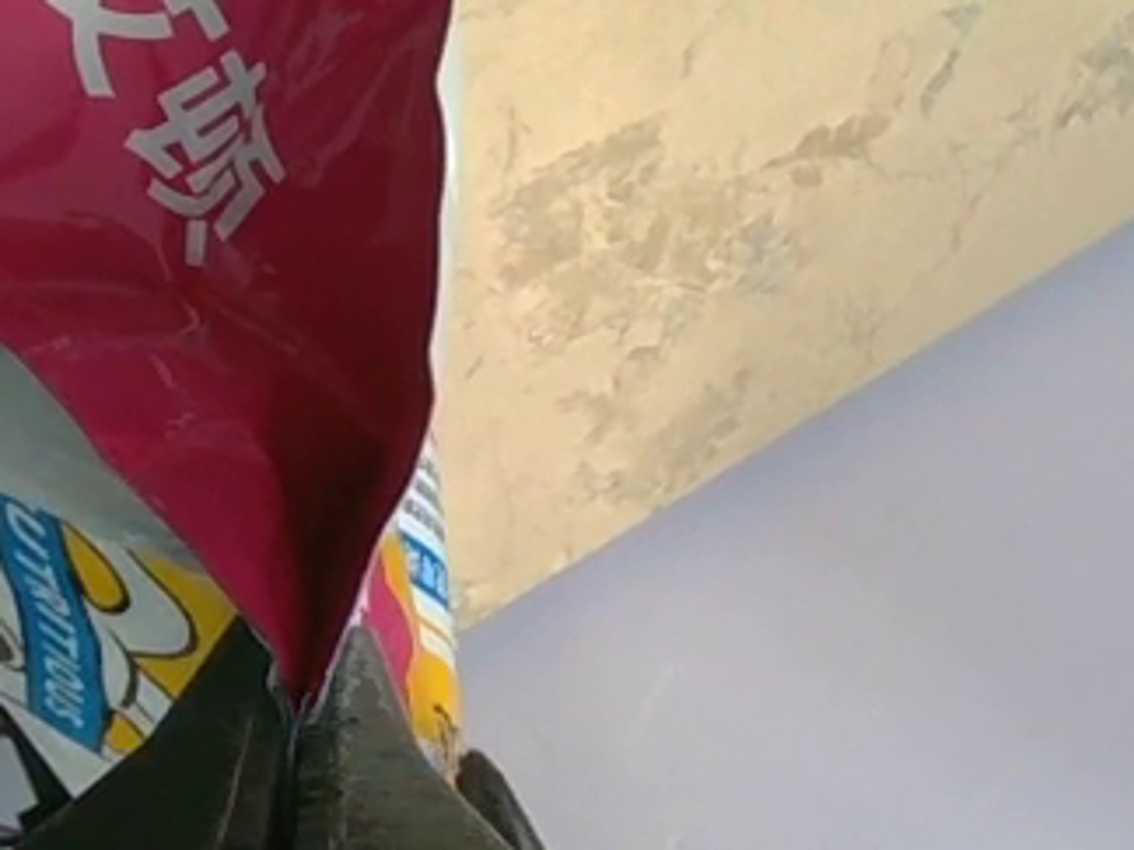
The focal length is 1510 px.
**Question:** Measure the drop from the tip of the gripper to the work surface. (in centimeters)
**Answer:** ~27.1 cm

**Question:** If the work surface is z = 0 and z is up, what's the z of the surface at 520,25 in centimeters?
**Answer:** ~0.0 cm

